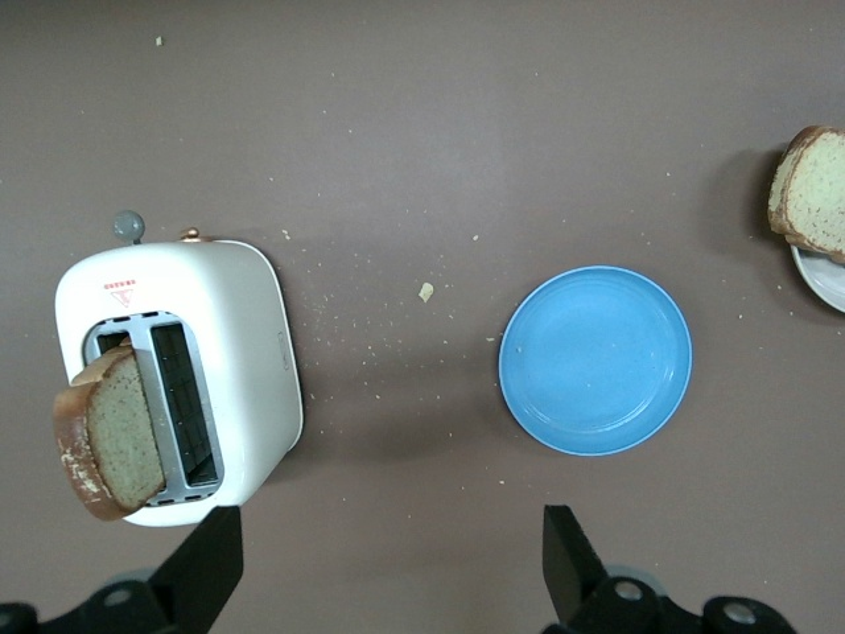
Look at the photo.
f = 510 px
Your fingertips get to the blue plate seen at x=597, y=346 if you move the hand 18.8 cm right, 0.4 cm up and 37.3 cm forward.
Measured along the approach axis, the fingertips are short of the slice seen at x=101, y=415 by 16.7 cm.
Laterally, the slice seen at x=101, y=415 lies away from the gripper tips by 20.4 cm left.
